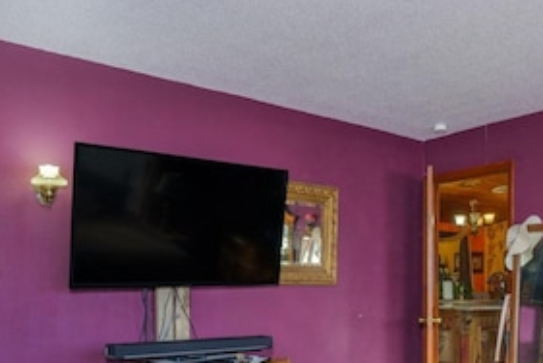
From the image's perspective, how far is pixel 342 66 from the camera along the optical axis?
3.35 metres

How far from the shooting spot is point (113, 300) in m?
3.41

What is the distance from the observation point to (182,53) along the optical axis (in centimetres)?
329

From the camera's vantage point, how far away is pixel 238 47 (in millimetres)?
3168

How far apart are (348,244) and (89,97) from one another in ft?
6.88

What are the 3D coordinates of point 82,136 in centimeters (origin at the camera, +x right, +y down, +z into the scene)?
(-105, -23, 344)

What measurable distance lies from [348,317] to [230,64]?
6.88 feet

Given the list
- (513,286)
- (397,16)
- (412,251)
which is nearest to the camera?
(397,16)

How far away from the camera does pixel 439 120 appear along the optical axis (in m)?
4.30

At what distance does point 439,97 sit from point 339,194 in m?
1.08

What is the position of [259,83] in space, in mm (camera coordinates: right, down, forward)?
(-47, -595, 3736)

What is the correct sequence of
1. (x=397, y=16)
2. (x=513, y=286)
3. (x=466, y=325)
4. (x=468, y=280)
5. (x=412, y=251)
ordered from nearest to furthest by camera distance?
(x=397, y=16)
(x=513, y=286)
(x=412, y=251)
(x=466, y=325)
(x=468, y=280)

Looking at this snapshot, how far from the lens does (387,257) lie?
15.1 feet

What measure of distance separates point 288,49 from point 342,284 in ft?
6.40

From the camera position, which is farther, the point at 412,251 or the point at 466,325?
the point at 466,325

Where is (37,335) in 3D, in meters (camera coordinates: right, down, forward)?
(-1.25, 0.85, 3.16)

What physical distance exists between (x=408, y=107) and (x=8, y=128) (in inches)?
97.9

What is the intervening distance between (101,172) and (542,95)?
2.76 metres

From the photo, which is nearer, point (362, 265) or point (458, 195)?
point (362, 265)

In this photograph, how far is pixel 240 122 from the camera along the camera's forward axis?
13.1 ft

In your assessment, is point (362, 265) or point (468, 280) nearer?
point (362, 265)

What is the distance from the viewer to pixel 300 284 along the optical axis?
4.09 metres

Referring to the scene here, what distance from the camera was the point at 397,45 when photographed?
3018 mm
